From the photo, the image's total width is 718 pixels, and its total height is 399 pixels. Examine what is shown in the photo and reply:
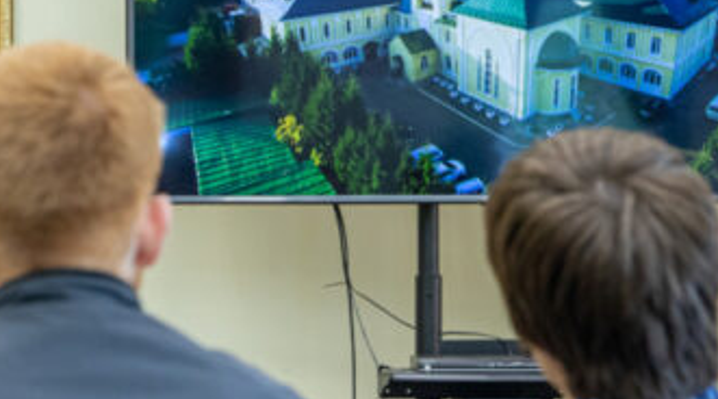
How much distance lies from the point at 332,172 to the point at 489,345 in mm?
572

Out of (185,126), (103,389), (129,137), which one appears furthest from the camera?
(185,126)

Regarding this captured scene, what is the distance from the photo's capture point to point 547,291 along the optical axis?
142cm

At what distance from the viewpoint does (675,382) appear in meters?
1.39

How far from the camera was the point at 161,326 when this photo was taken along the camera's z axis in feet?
4.17

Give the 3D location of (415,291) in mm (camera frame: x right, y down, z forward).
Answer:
(151, 253, 3918)

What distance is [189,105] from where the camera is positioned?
3.51m

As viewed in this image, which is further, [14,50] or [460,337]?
[460,337]

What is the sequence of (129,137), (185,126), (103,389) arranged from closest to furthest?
(103,389) → (129,137) → (185,126)

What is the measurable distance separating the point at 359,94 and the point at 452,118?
0.78 feet

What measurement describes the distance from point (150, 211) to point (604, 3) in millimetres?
2379

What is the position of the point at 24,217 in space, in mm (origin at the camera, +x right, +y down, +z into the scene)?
(-314, 16, 1310)

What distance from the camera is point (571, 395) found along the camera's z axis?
1438 mm

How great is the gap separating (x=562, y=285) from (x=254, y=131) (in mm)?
2186

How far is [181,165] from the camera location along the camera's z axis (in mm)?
3508

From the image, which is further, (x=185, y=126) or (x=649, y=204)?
(x=185, y=126)

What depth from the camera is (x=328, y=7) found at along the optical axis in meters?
3.56

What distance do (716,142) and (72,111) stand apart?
256cm

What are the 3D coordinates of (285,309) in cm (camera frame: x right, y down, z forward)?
(-21, 32, 412)

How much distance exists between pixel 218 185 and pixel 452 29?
69 centimetres

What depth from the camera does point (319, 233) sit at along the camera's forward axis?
413cm

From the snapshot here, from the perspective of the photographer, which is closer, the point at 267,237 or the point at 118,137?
the point at 118,137

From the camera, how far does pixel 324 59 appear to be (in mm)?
3558
